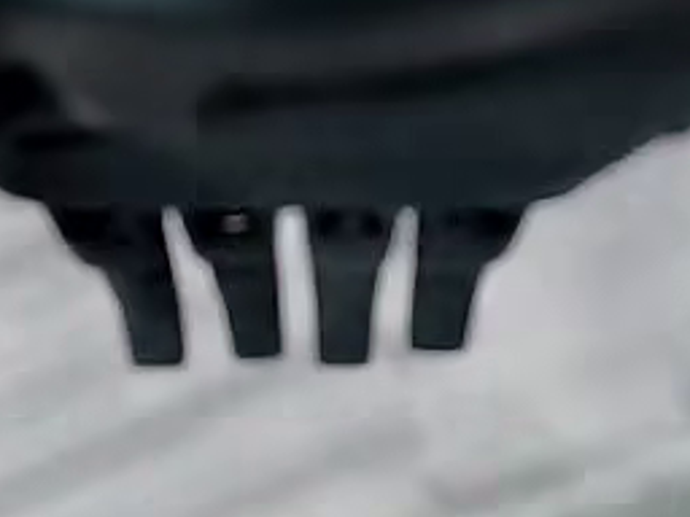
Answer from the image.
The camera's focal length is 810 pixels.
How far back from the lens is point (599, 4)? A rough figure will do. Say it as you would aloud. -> Fifty-one millimetres.
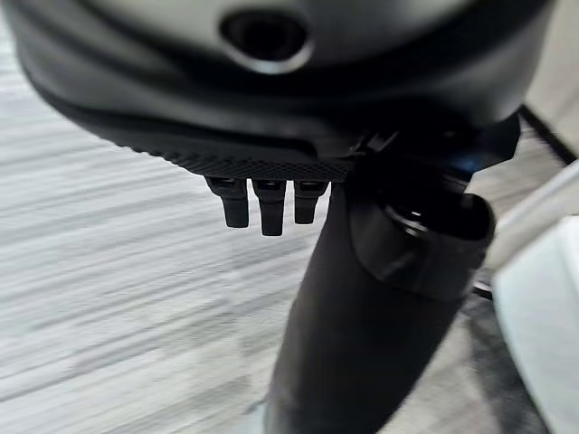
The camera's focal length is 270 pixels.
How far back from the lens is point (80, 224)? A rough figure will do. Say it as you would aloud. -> Six hundred twenty-six millimetres.
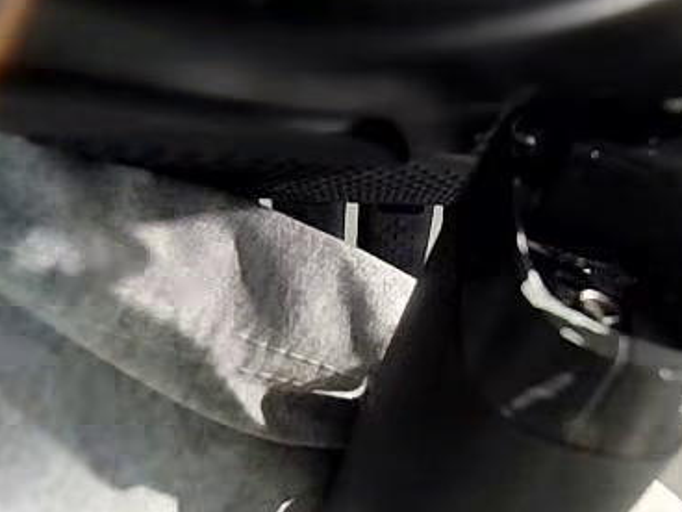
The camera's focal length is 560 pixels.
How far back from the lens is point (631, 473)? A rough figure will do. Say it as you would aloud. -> Sixty millimetres.
